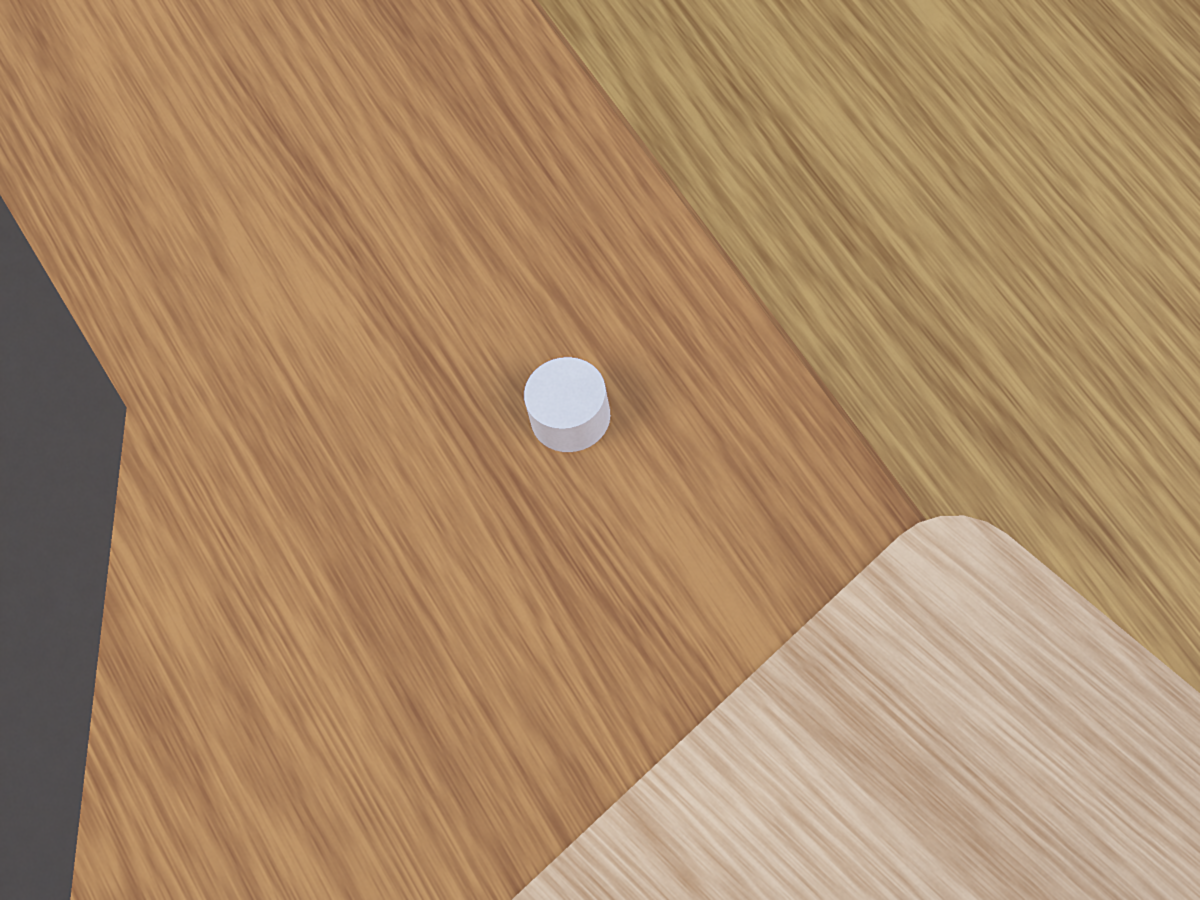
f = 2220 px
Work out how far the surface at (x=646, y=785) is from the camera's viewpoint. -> Depth: 48.2 cm.
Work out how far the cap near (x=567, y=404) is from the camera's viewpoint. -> Depth: 51.6 cm.
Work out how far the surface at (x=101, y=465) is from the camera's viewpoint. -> Depth: 36.6 cm.
